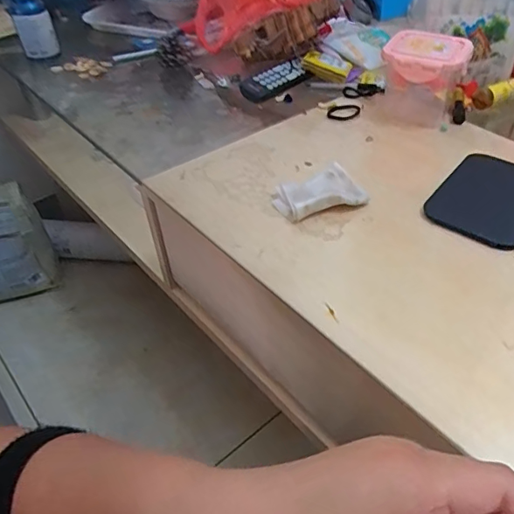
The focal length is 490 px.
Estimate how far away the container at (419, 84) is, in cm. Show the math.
Edge pixels: (424, 31), (424, 127)
True size ≈ 13.7 cm
Size in the image = 127 - 31 = 96 px
Depth = focal length × true size / size in the image = 490 × 13.7 / 96 = 69.9 cm
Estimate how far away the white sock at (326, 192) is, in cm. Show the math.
Edge pixels: (273, 205), (357, 184)
True size ≈ 10.0 cm
Size in the image = √((357 - 273)² + (205 - 184)²) = 87 px
Depth = focal length × true size / size in the image = 490 × 10.0 / 87 = 56.3 cm
